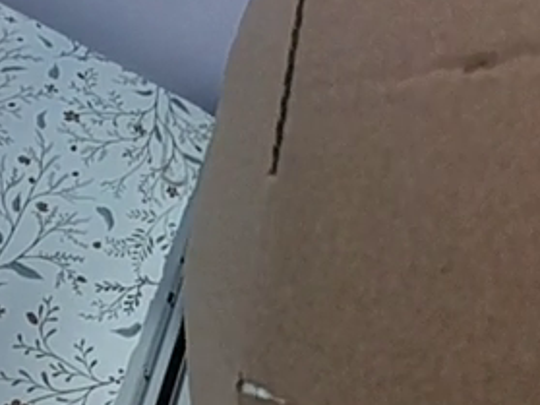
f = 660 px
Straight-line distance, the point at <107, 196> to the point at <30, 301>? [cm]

15.1 centimeters

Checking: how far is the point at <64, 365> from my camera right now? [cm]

43.6 centimeters

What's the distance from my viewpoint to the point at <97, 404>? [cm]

42.8 centimeters

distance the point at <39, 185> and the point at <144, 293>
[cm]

13.5 centimeters

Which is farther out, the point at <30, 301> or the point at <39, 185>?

the point at <39, 185>

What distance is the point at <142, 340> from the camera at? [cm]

49.0 centimeters

